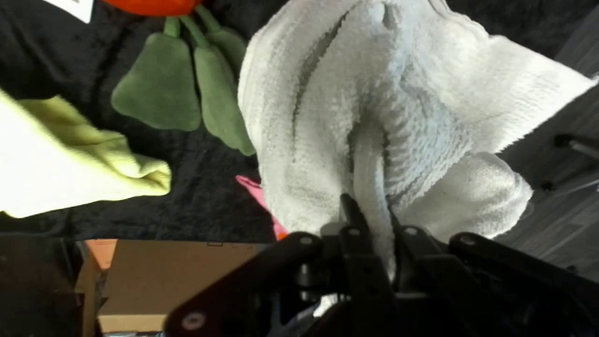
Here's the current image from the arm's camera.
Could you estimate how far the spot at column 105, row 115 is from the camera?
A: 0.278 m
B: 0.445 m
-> A
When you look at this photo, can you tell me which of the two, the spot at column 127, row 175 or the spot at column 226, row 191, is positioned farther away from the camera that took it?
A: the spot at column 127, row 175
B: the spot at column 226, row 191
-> B
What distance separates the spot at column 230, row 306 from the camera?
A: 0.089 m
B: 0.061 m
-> A
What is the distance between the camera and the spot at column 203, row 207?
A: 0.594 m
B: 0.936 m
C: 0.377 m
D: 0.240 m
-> C
